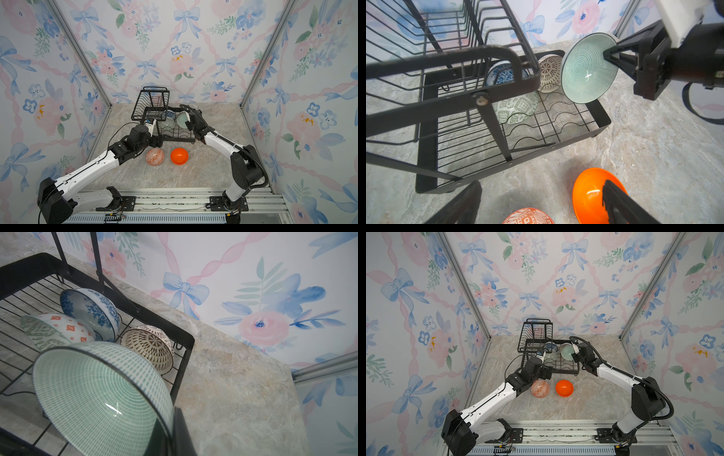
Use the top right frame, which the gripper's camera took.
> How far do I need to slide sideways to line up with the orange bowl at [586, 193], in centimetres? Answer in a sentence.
Seen from the wrist camera, the orange bowl at [586, 193] is offset from the fingertips by 9.8 centimetres to the right.
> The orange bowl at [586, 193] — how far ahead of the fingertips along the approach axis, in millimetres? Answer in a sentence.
The forward offset of the orange bowl at [586, 193] from the gripper's fingertips along the gripper's pointing direction is 107 millimetres.
